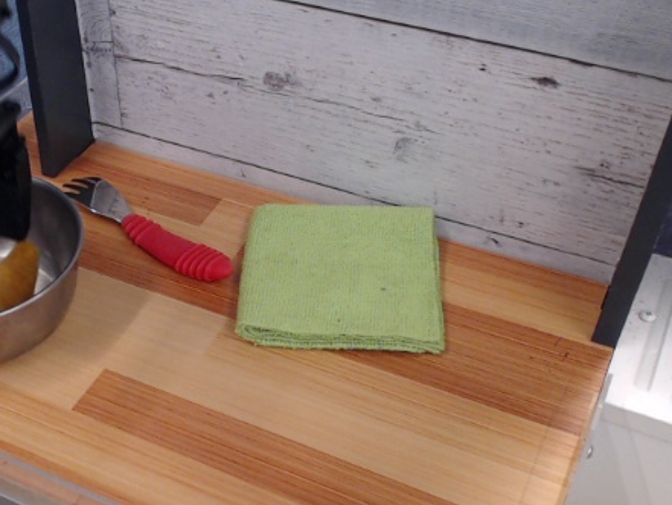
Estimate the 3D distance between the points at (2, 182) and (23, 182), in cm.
1.0
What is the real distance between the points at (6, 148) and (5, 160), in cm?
0.6
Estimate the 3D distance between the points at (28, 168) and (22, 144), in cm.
1.2
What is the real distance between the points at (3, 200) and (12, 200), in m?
0.006
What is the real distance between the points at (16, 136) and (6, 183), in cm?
2.5
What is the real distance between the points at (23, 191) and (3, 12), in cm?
9.5
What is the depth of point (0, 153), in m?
0.455
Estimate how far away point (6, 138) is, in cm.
45.3
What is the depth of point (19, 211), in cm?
47.0
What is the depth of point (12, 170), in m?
0.453
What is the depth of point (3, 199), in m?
0.469
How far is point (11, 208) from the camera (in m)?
0.471
